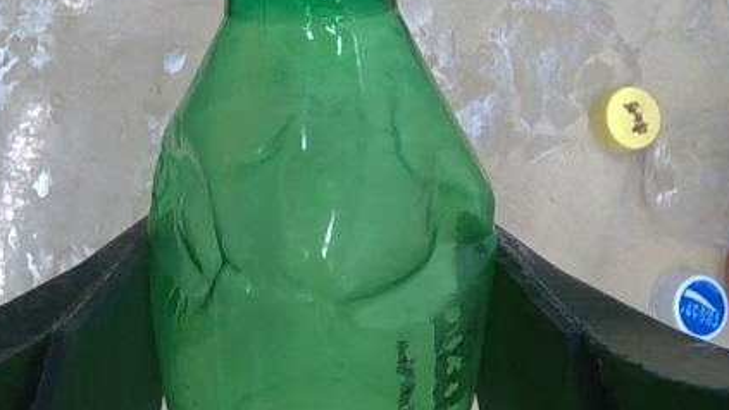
Suppose an object were set at the exact midpoint of the green bottle at (323, 214) and the yellow cap at (626, 121). Would it show up left of the green bottle at (323, 214) in the image? -> no
If a tool must reach the green bottle at (323, 214) from the side not facing the yellow cap at (626, 121), is that right or left, from the camera's view? -> left
If they were exactly equal in size, which would fill less of the frame: the yellow cap at (626, 121) or the green bottle at (323, 214)? -> the yellow cap
